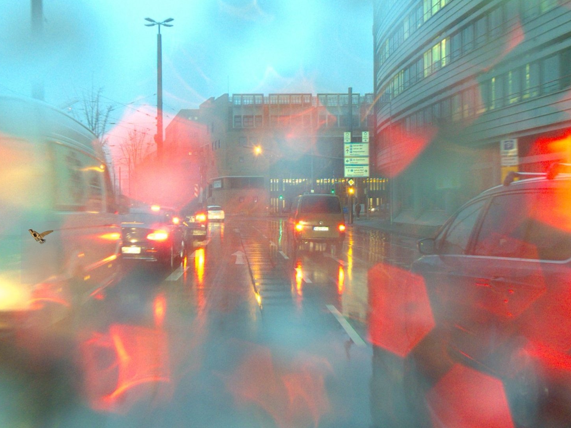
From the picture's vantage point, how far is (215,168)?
2935 cm

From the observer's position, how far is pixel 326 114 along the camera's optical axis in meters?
56.1

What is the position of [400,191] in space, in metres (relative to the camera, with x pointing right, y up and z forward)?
(5.82, 1.08, 32.17)

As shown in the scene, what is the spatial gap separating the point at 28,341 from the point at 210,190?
23687 mm

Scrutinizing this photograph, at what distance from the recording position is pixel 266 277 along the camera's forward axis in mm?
21601

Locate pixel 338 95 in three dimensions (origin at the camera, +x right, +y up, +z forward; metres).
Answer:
(4.65, 9.95, 55.81)

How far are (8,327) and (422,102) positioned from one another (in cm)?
2829

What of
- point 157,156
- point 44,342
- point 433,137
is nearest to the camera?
point 44,342

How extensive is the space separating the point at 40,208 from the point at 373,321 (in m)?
51.8

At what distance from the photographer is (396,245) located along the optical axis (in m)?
32.2

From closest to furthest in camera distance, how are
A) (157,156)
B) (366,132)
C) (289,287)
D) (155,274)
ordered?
(155,274)
(289,287)
(157,156)
(366,132)

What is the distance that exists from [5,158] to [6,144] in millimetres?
125

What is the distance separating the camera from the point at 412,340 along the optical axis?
31.6 metres

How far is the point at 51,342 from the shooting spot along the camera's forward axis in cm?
594

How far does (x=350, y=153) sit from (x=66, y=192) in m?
50.6

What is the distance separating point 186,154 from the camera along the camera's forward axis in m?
29.2

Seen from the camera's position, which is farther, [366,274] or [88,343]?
[366,274]

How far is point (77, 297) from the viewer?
6785mm

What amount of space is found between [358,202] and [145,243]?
43.6 meters

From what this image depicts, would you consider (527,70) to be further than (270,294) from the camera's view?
Yes

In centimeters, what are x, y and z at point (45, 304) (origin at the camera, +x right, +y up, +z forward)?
(-224, -80, 585)

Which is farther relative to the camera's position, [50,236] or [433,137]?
[433,137]

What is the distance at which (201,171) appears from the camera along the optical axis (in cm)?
3165
